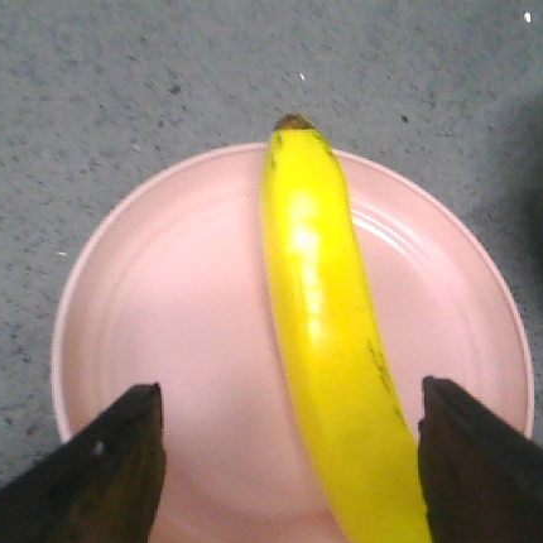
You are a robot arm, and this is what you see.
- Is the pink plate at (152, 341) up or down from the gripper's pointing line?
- down
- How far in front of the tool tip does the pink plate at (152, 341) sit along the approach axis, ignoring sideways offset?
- 13.2 centimetres
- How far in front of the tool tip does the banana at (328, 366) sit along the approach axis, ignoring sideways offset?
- 9.4 centimetres
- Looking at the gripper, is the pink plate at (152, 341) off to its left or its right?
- left
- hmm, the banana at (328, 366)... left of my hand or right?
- right
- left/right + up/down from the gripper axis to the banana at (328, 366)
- 1.4 centimetres right and 3.3 centimetres down
